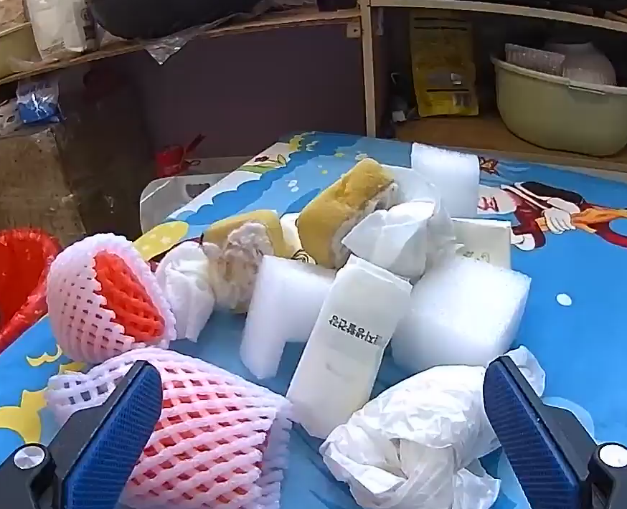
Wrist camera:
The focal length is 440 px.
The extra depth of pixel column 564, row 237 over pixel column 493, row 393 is 251 mm.
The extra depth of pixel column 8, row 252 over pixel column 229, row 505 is 319 mm.
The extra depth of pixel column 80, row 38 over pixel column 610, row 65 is 120 mm.
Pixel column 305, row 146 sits 572 mm from the camera.
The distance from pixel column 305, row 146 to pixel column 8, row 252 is 424 mm.
